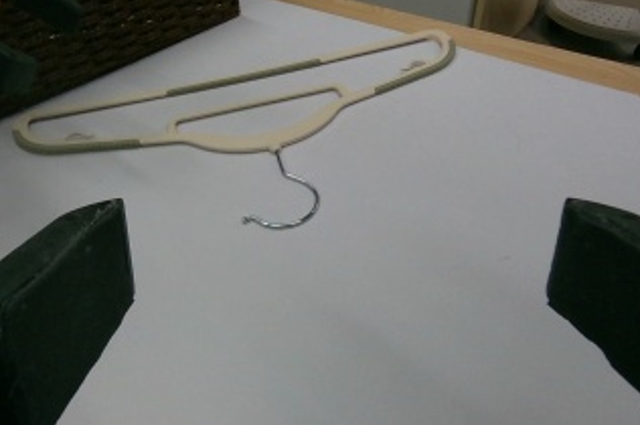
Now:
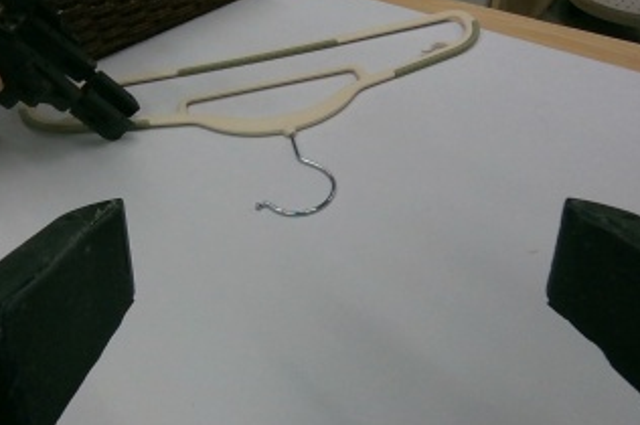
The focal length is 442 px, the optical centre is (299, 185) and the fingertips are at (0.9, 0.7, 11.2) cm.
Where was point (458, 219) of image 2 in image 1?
[439, 230]
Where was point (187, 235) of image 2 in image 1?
[176, 249]
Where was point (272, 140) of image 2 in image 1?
[258, 157]
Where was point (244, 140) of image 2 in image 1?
[230, 157]
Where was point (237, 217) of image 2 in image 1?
[225, 231]
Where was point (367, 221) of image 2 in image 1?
[350, 232]
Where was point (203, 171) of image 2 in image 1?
[192, 187]
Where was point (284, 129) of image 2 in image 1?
[270, 145]
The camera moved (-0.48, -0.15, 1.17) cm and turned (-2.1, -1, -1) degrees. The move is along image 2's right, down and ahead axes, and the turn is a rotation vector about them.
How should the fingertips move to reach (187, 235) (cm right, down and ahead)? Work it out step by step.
Match in image 1: (176, 249)
Lens distortion: small
Corrected for the turn = (176, 249) rotated by (2.1, 1, 1) degrees = (184, 230)
Parallax in y = 230 - 235 = -5 px, too small to triangulate
Estimated depth ≈ 25.7 cm
Right of the camera = (x - centre x) · depth / focal length = (187 - 299) · 25.7 / 442 = -6.5 cm
Down from the camera = (y - centre y) · depth / focal length = (235 - 185) · 25.7 / 442 = 2.9 cm
From the fingertips = (right, down, depth) - fingertips = (-6.5, 2.9, 25.7) - (0.9, 0.7, 11.2) = (-7.4, 2.2, 14.5) cm
Between the fingers? no
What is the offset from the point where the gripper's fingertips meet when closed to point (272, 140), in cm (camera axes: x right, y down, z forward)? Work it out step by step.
Match in image 1: (258, 157)
Lens distortion: small
Corrected for the turn = (258, 157) rotated by (2.1, 1, 1) degrees = (266, 140)
Parallax in x = 266 - 272 = -6 px, too small to triangulate
Estimated depth ≈ 31.6 cm
Right of the camera = (x - centre x) · depth / focal length = (272 - 299) · 31.6 / 442 = -1.9 cm
Down from the camera = (y - centre y) · depth / focal length = (140 - 185) · 31.6 / 442 = -3.2 cm
From the fingertips = (right, down, depth) - fingertips = (-1.9, -3.2, 31.6) - (0.9, 0.7, 11.2) = (-2.8, -3.9, 20.4) cm
Between the fingers? no
